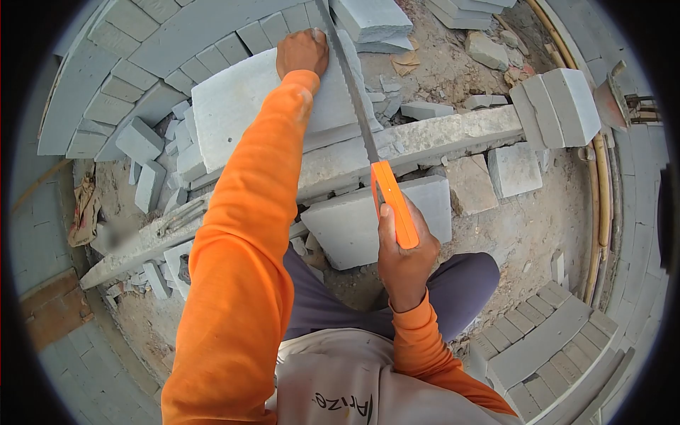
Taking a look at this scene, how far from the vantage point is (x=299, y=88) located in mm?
250

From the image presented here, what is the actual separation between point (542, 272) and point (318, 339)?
1166mm

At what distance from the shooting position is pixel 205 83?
309 millimetres

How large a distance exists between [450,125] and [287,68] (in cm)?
38.9

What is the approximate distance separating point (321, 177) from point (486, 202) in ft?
1.879

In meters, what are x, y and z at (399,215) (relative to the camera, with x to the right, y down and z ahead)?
(0.065, -0.003, 0.249)

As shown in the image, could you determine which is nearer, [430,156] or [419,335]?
[419,335]

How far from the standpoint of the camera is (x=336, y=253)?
614 mm

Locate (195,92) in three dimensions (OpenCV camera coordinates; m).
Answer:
(-0.303, -0.257, 0.313)

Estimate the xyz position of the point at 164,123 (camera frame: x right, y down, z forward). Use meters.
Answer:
(-0.808, -0.431, 0.666)

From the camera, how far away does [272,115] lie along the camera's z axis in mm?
222

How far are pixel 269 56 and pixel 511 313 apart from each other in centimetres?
135.0

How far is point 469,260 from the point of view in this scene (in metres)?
0.455

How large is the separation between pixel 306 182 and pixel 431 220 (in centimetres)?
36.6

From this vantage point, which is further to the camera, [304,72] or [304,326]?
[304,326]

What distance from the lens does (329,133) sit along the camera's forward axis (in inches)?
17.77

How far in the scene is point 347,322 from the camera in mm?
460

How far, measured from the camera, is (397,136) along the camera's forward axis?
1.507ft

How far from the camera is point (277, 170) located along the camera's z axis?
209 millimetres

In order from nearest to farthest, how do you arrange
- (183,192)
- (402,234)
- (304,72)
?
(402,234)
(304,72)
(183,192)

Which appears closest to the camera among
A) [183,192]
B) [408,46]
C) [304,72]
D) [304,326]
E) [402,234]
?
[402,234]

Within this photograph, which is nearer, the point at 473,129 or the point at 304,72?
the point at 304,72

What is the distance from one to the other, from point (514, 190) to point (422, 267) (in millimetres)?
703
